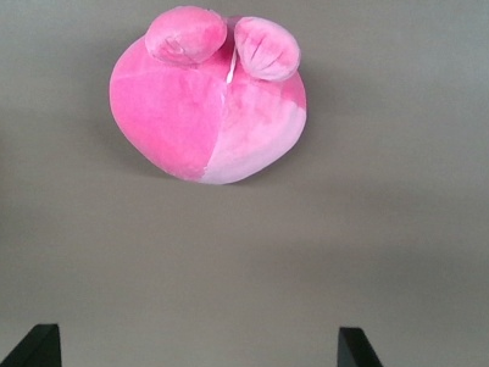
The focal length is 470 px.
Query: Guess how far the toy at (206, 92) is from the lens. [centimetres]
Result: 37.3 cm
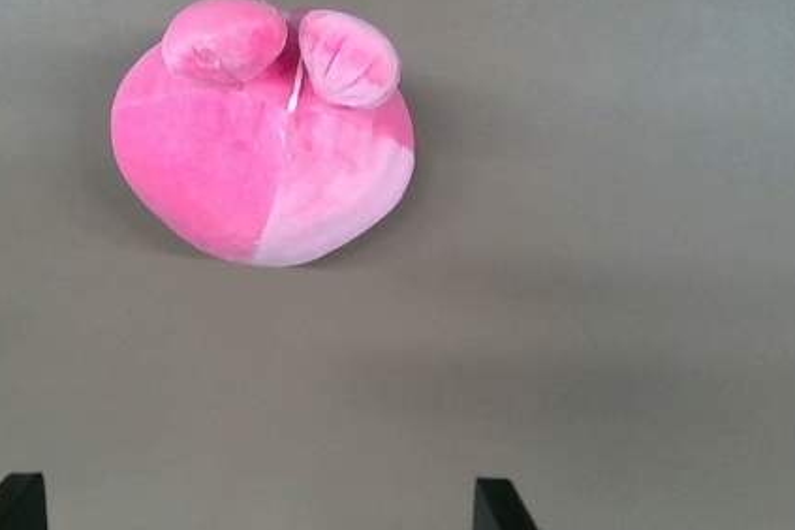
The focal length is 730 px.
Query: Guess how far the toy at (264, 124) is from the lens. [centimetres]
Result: 37.4 cm
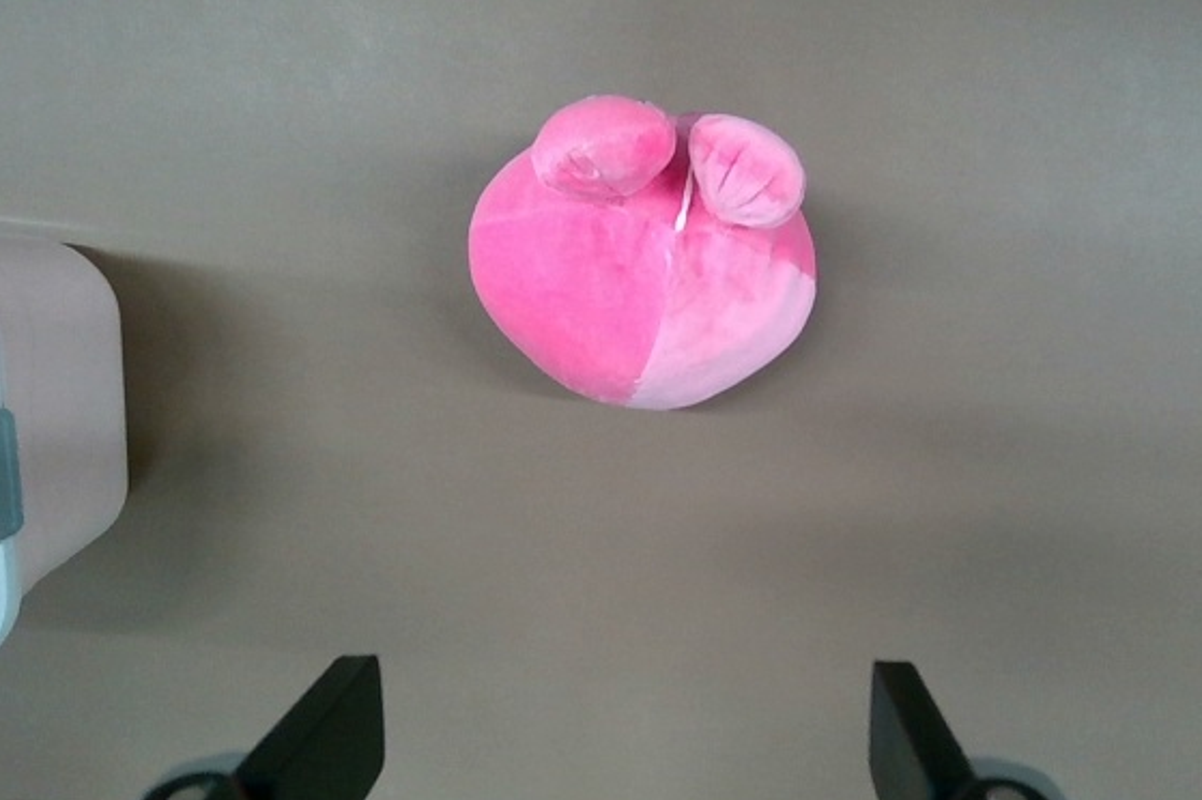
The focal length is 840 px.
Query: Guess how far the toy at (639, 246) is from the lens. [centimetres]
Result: 37.3 cm
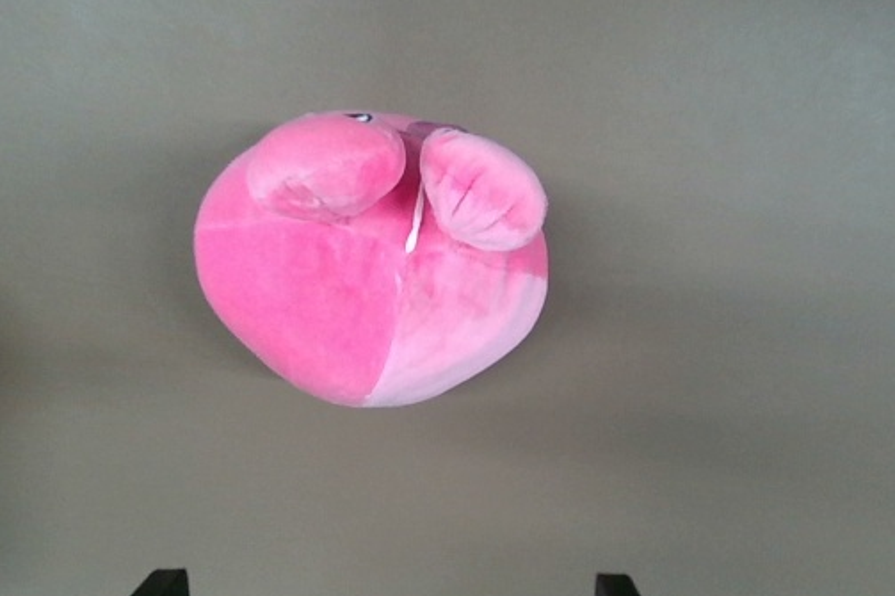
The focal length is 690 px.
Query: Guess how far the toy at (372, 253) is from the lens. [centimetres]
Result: 28.8 cm
